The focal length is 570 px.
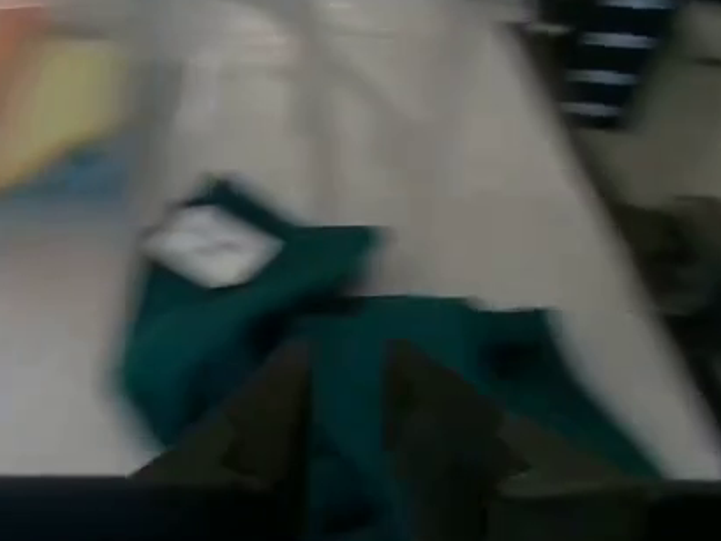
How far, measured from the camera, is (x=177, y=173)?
0.357 metres

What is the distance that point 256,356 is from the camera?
0.631 feet

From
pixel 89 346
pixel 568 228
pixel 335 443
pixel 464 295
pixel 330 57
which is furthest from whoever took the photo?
pixel 330 57

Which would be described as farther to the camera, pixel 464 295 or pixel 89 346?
pixel 464 295

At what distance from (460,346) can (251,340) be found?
0.079 m

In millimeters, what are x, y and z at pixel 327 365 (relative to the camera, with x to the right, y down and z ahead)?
(-12, 33, 196)

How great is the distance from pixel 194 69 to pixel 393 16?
7.92 inches

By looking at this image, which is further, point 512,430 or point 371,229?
point 371,229

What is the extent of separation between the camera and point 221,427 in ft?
0.222

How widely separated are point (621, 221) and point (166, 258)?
0.859 ft

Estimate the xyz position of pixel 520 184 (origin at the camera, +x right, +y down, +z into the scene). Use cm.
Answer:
(10.1, -5.5, 37.8)

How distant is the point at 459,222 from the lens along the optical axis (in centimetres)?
34.7

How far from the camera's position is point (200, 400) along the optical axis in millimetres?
185

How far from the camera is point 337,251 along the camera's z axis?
283 millimetres

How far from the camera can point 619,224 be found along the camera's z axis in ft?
1.154

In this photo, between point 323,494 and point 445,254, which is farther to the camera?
point 445,254

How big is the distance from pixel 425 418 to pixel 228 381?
0.404ft

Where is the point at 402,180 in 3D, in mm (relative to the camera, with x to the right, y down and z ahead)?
(26, -57, 369)

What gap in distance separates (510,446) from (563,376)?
21.1 centimetres

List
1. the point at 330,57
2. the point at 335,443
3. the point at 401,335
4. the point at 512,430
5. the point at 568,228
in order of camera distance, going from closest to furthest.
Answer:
the point at 512,430
the point at 335,443
the point at 401,335
the point at 568,228
the point at 330,57

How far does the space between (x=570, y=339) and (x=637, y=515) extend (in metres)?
0.268

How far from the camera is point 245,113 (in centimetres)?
40.9

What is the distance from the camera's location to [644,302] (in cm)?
31.3
